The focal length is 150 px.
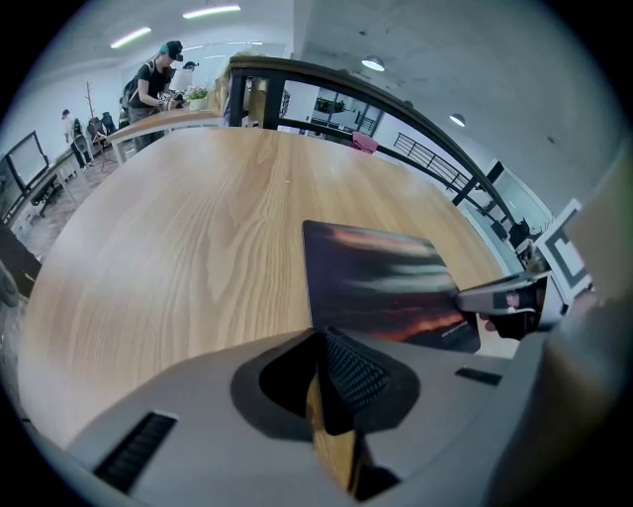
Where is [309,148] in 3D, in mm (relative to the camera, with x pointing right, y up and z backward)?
(-20, 287, -354)

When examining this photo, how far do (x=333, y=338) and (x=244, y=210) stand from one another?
0.156 metres

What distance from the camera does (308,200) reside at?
0.199m

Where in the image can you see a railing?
[396,110]

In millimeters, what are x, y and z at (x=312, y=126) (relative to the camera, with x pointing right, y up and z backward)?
(-18, 536, -513)

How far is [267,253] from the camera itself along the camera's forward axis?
13.3 cm

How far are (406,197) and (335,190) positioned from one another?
0.222m

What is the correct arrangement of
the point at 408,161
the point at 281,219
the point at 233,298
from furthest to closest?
the point at 408,161 → the point at 281,219 → the point at 233,298

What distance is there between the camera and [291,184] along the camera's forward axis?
0.214 metres

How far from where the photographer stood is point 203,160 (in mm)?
203

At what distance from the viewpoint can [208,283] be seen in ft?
0.332

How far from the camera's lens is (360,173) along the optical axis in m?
0.329

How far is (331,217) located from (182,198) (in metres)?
0.194

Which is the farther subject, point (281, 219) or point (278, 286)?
point (281, 219)

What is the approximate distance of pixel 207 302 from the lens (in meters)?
0.093

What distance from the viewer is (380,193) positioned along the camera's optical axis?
29.0 centimetres

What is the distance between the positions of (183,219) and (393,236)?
0.267 metres

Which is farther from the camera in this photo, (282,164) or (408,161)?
(408,161)
